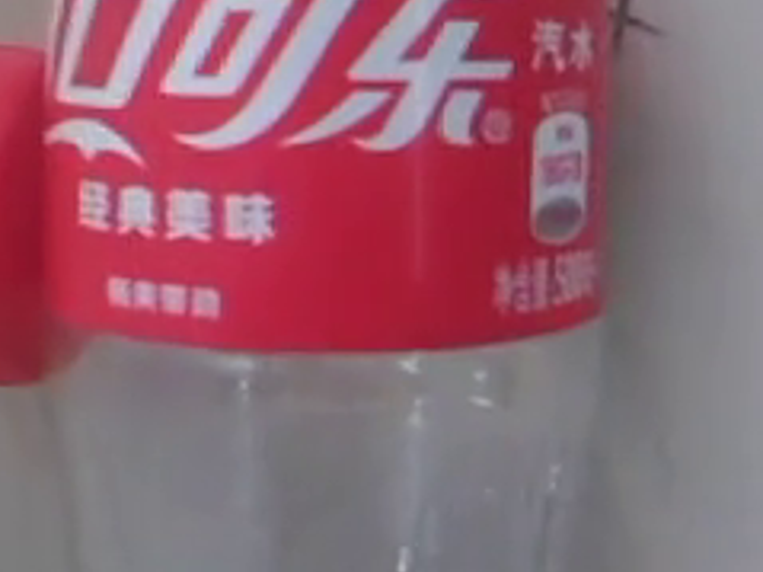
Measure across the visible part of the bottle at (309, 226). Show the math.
Physical size ≈ 5.5 cm
Edges: (49, 226), (601, 226)
Apparent size = 601 − 49 = 552 px
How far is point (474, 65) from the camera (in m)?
0.143
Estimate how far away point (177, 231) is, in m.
0.143
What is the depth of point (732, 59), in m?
0.195
